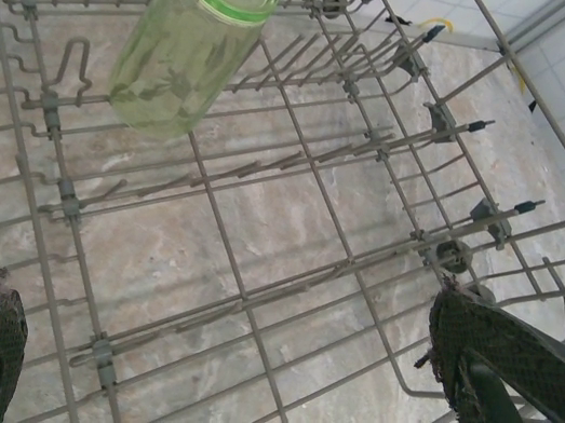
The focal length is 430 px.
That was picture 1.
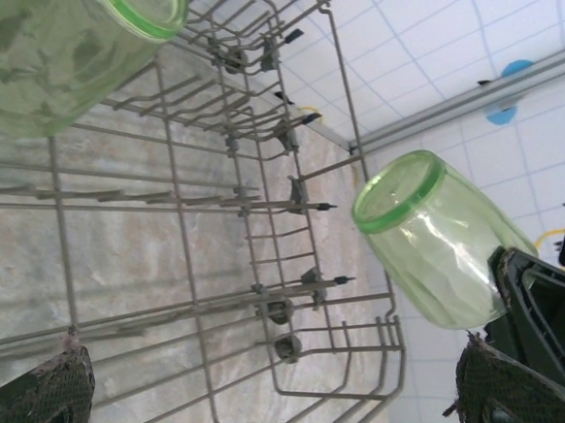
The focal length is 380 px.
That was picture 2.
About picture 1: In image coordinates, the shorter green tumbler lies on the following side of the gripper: left.
